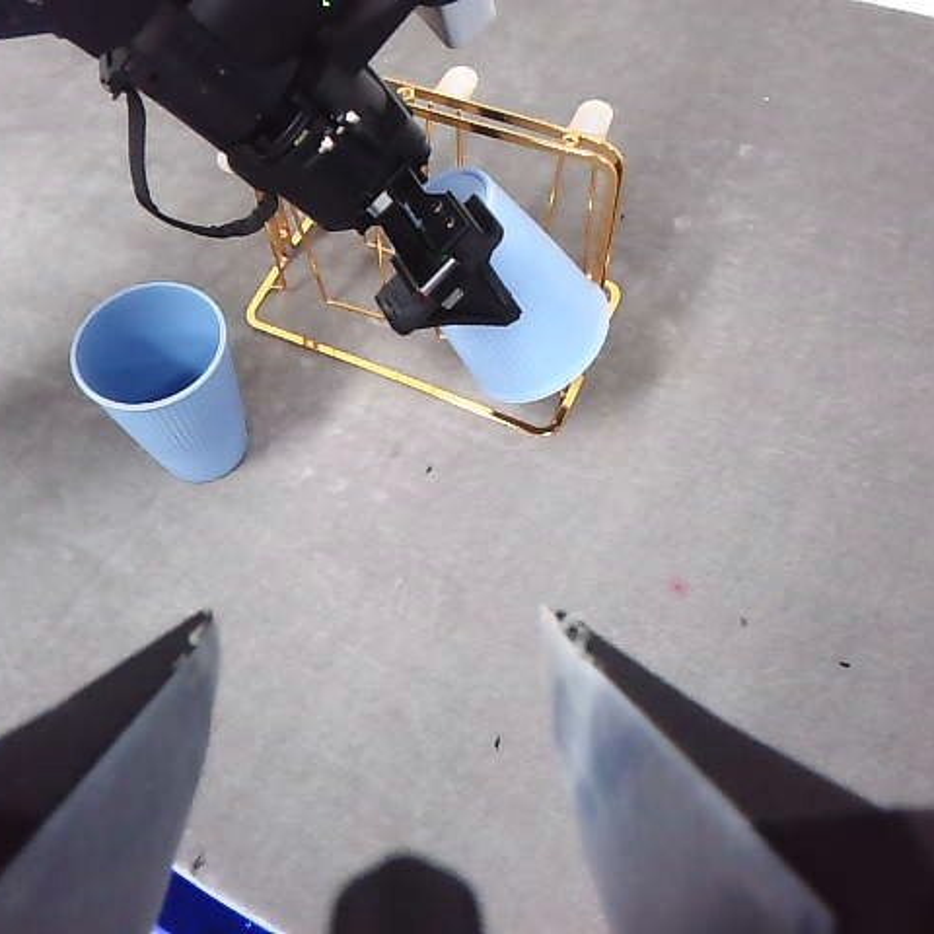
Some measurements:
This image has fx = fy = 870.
For the next grasp on the ribbed blue cup @ (152, 359), shift left or shift right?

Left.

I'd like the distance from the camera to the ribbed blue cup @ (152, 359). Measure in cm. No need to be exact. Don't use digits.

Fifty-two centimetres.

